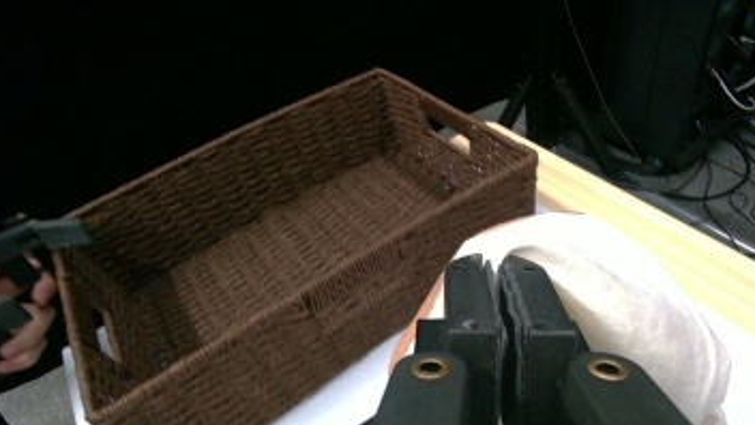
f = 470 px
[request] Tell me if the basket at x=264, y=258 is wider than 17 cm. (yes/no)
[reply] Yes
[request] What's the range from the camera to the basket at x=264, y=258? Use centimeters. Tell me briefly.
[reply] 53.5 cm from the camera.
